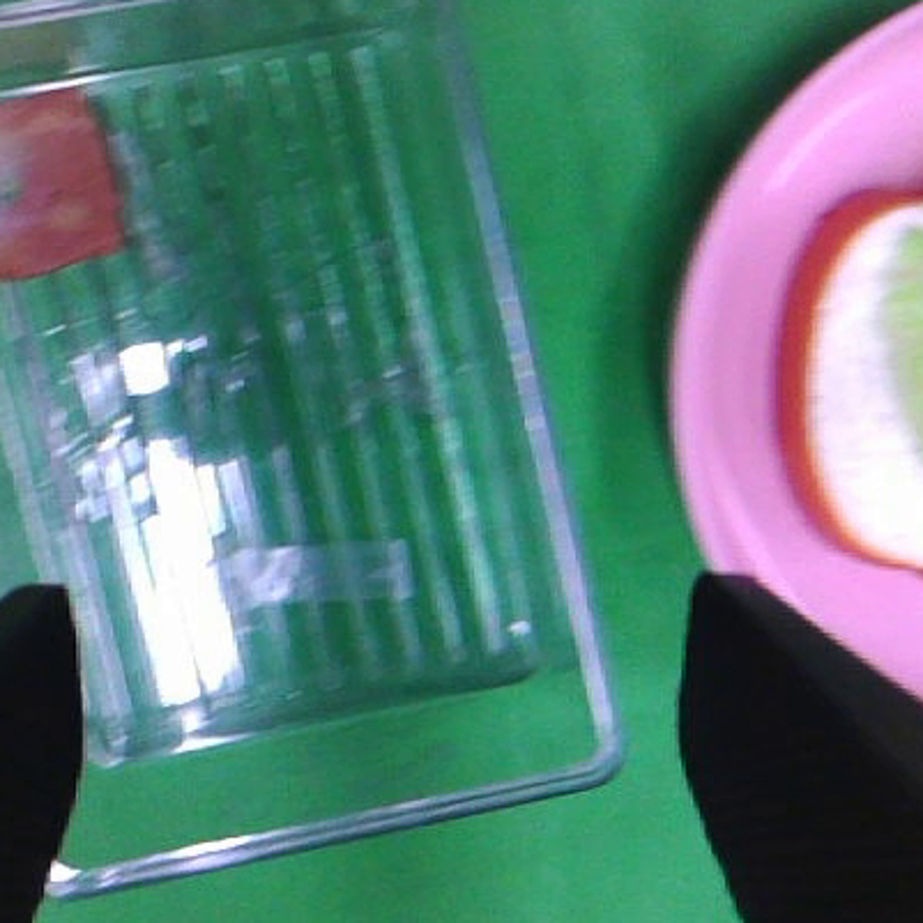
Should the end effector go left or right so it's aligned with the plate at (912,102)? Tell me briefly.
Confirmed: right.

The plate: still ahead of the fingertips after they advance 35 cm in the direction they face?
no

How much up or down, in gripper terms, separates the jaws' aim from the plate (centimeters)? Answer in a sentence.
That's 3.1 cm up, gripper frame.

